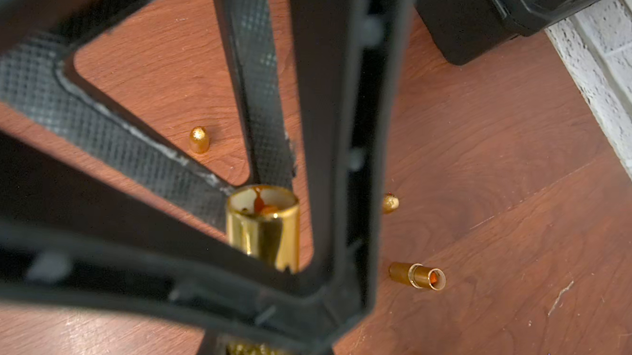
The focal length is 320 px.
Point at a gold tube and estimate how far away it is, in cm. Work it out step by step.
Location: (425, 278)
Opposite edges: (388, 272), (445, 279)
Apparent span = √((445 - 388)² + (279 - 272)²) = 57 px
Actual span ≈ 5.3 cm
Distance from the camera = focal length · actual span / apparent span = 320 · 5.3 / 57 = 29.8 cm
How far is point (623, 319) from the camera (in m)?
0.358
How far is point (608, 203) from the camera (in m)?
0.393
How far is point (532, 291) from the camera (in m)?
0.345
